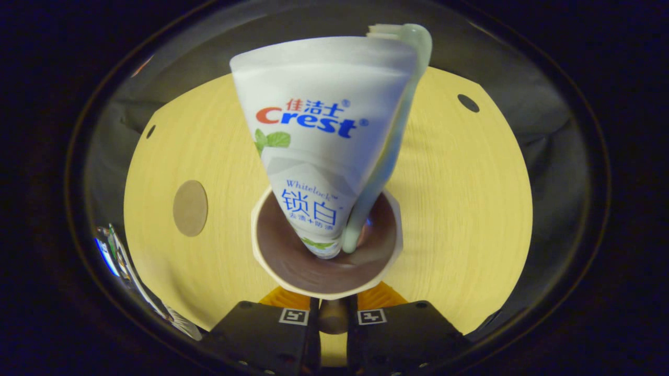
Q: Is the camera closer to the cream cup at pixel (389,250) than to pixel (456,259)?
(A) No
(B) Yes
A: B
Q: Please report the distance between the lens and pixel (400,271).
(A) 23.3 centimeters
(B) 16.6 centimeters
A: B
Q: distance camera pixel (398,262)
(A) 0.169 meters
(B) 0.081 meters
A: A
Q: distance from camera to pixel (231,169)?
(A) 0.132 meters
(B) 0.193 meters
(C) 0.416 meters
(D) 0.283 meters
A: B
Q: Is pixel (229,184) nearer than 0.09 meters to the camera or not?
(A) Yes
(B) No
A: B
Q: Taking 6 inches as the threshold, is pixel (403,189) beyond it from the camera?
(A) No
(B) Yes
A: B
